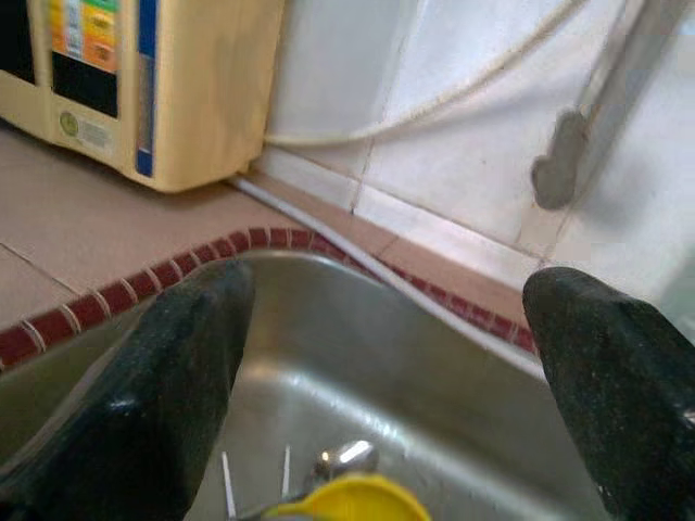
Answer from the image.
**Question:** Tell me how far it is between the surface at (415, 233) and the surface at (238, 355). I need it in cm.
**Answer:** 34.6 centimeters

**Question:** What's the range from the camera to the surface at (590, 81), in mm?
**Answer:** 324 millimeters

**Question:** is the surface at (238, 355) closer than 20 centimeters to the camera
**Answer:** yes

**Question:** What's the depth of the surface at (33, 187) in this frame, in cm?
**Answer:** 32.8 centimeters

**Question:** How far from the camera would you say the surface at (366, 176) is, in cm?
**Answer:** 42.7 centimeters

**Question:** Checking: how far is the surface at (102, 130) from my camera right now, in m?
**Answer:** 0.327 meters

